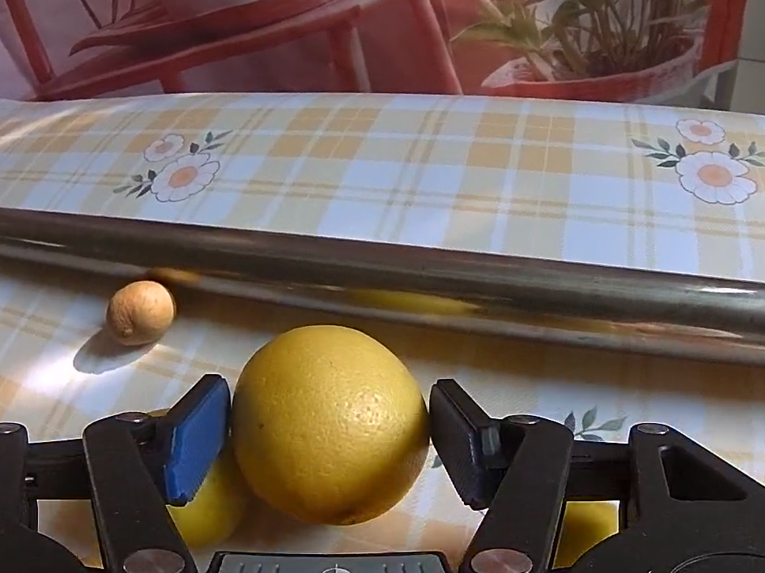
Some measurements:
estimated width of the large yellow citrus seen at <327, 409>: 4.4 cm
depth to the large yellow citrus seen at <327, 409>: 12.2 cm
